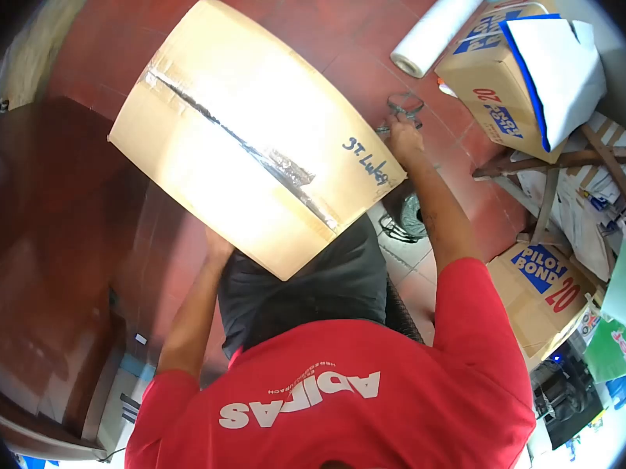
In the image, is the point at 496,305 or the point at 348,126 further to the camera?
the point at 348,126

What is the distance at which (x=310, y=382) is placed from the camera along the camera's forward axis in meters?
0.212

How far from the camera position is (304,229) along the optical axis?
0.394 metres

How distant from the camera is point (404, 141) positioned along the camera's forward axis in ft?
1.470

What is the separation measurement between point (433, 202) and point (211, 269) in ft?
1.366

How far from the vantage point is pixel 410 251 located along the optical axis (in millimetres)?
753

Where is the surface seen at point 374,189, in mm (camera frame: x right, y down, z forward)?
(95, -70, 361)

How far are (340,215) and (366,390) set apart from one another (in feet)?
0.877

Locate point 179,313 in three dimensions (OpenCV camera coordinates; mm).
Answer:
(-243, 139, 369)

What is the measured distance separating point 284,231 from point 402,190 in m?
0.315

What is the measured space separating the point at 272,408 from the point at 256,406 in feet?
0.060

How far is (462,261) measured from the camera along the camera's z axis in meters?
0.258

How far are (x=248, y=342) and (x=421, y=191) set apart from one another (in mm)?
417

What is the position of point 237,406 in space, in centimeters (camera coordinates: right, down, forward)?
(-8.2, 18.5, 20.0)

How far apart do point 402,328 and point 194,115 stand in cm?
65.4

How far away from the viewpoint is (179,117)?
11.43 inches

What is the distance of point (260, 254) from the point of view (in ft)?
1.346

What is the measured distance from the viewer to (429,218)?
1.158 feet

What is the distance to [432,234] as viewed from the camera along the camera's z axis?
1.121 feet
